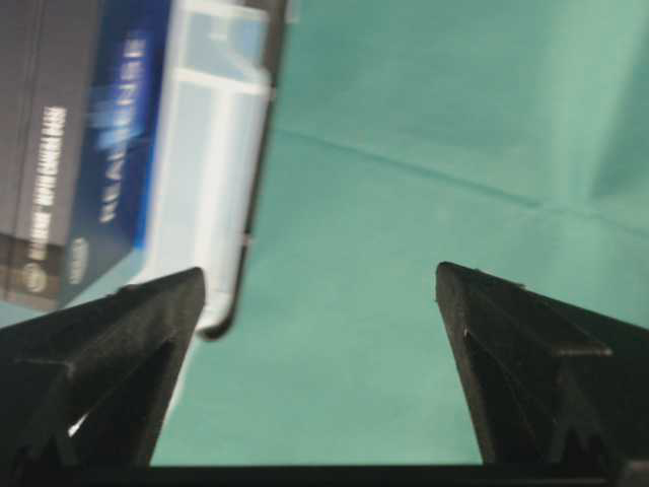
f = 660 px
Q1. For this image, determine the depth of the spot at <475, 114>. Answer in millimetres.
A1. 345

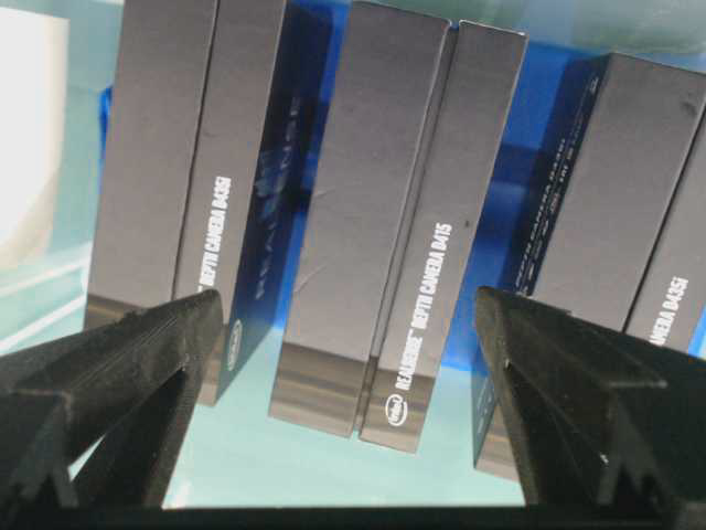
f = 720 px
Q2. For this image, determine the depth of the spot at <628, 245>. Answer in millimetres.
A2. 220

